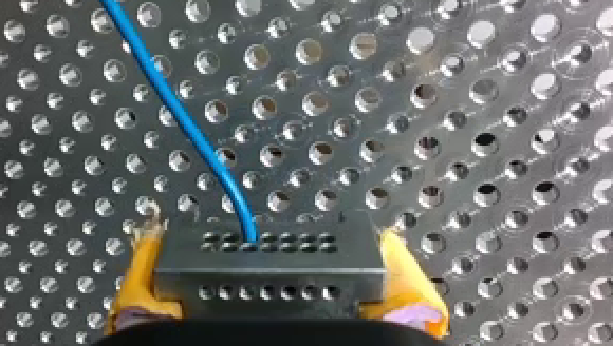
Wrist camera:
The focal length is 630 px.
(1) Find the distance between the grey connector @ 269,262 and the camera.
Solution: 11.3 cm
(2) Find the distance between the perforated table @ 493,108 and the camera.
Solution: 23.2 cm
(3) Find the distance between the spot at pixel 392,15 and the camera.
Solution: 22.6 cm
